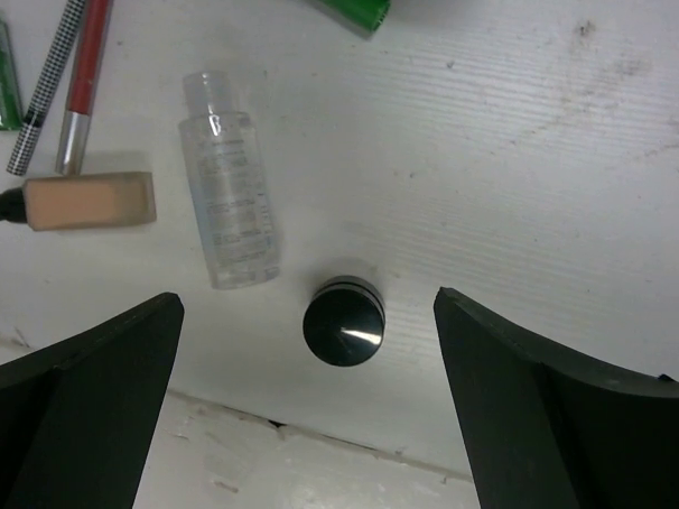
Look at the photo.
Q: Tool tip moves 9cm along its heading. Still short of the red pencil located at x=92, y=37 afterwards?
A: Yes
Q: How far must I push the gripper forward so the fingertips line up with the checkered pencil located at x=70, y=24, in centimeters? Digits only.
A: 19.2
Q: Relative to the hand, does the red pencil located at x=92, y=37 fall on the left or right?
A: left
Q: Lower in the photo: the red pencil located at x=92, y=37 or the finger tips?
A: The finger tips
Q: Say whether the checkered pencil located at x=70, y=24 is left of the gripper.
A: Yes
